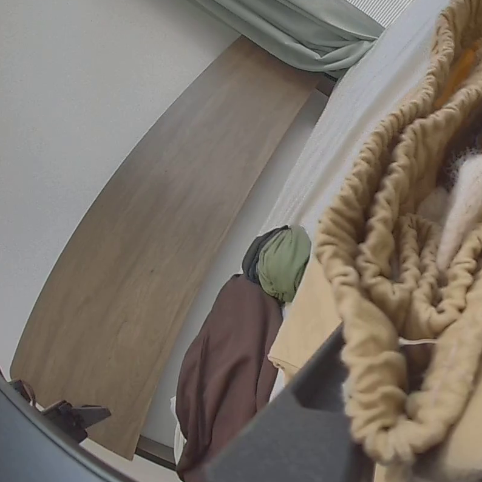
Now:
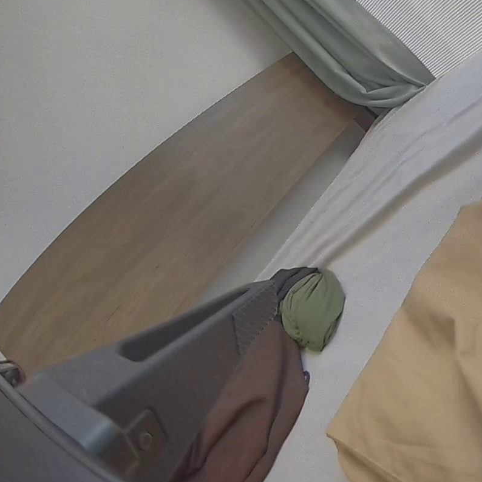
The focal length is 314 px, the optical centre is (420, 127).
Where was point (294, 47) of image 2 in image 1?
[242, 30]
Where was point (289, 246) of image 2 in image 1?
[271, 220]
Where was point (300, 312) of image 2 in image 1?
[270, 266]
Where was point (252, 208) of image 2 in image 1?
[231, 194]
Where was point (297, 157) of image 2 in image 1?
[266, 136]
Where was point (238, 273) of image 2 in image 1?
[230, 258]
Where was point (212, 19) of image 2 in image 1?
[156, 22]
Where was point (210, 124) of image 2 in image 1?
[173, 122]
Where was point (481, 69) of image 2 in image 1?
[423, 7]
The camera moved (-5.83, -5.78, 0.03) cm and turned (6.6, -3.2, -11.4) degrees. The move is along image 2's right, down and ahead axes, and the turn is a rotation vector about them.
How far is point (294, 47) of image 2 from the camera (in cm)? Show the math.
Same point in image 1: (242, 30)
Lens distortion: too large to triangulate
Depth ~ 121.4 cm
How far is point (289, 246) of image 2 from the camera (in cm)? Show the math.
Same point in image 1: (271, 220)
Lens distortion: too large to triangulate
Depth ~ 77.3 cm
